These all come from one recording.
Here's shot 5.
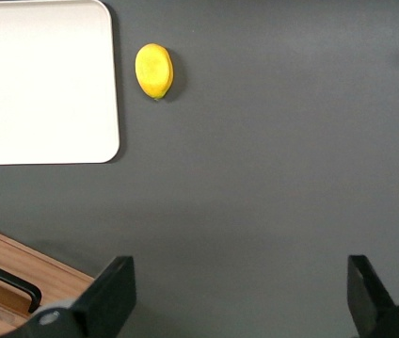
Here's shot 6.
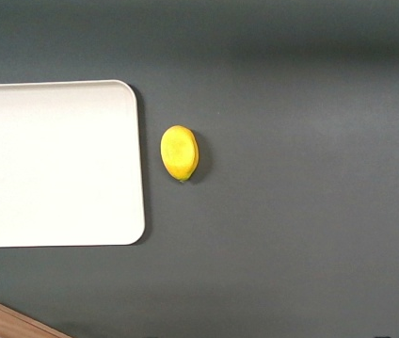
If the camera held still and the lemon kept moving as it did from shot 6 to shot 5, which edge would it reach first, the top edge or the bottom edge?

the top edge

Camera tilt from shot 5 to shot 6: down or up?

up

